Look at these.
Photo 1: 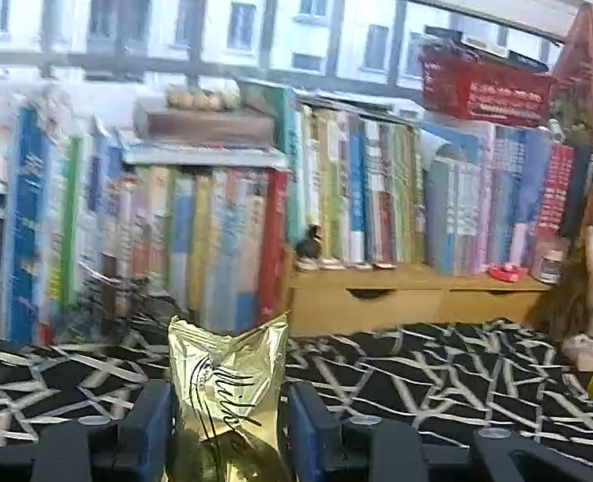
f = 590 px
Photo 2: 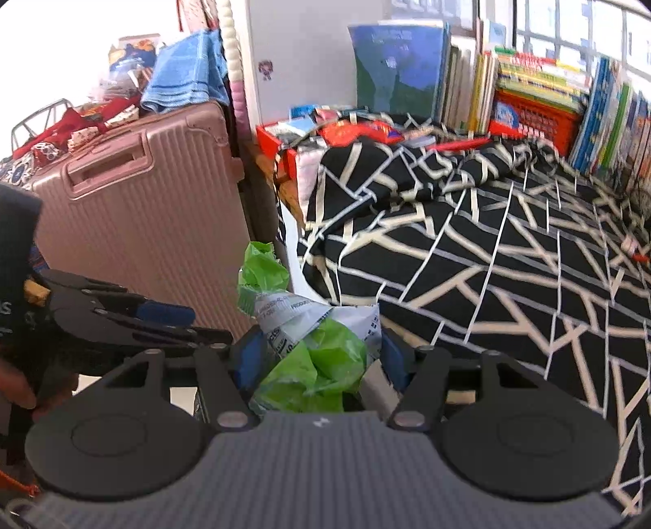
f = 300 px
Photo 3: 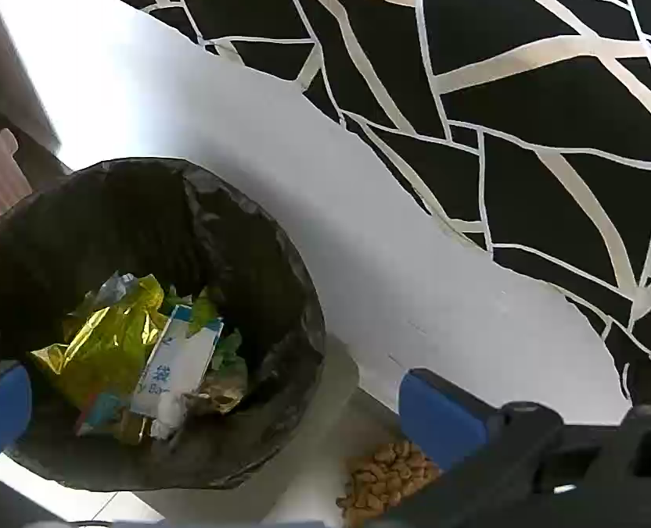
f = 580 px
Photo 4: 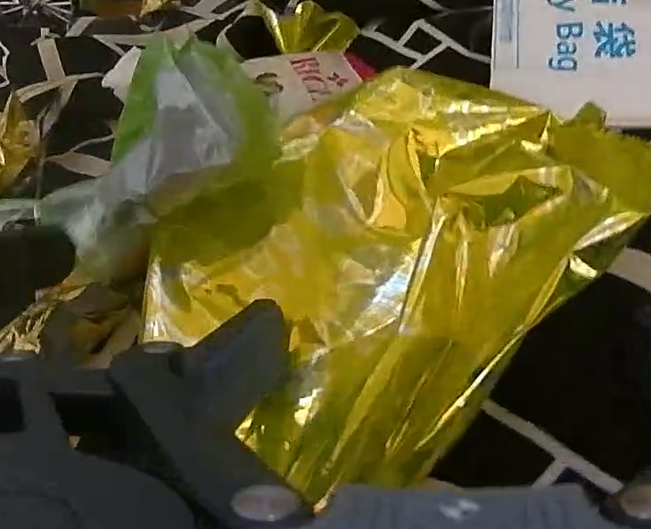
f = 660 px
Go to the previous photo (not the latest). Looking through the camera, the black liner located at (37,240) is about forty-seven centimetres away.
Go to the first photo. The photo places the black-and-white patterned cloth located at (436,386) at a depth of seventy-two centimetres.
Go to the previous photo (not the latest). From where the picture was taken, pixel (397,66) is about twenty-four centimetres away.
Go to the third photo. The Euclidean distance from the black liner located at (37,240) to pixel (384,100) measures thirty-five centimetres.
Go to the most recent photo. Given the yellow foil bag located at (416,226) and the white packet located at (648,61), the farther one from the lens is the white packet.
